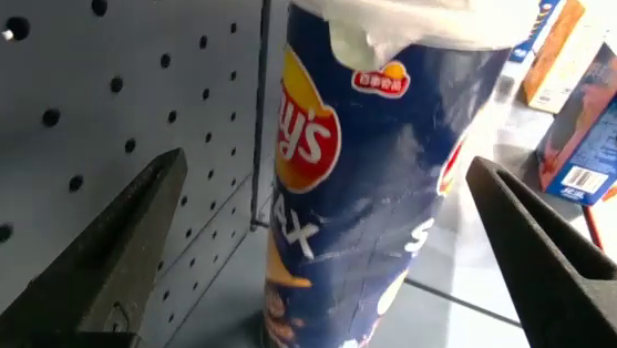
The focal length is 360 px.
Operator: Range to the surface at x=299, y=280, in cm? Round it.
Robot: 14cm
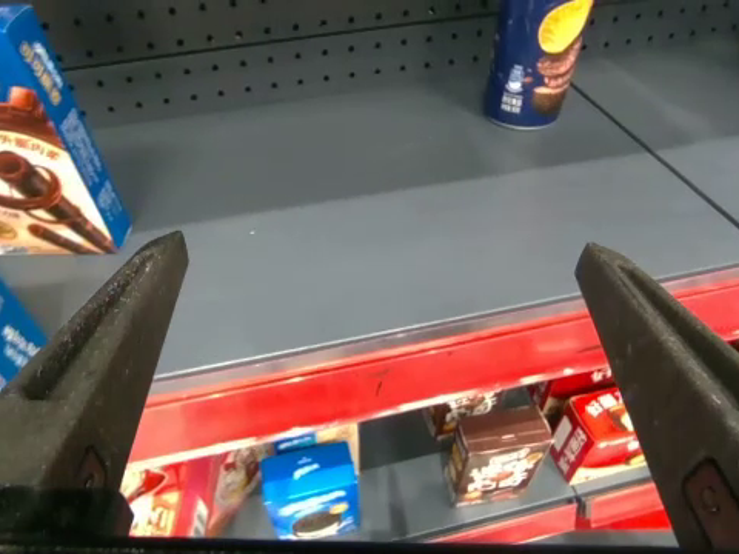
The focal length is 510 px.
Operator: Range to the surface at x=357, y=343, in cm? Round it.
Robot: 28cm
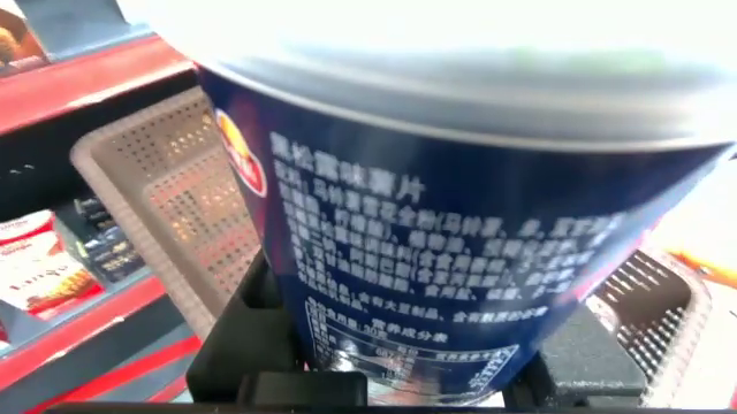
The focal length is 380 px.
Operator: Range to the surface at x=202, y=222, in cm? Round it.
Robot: 44cm
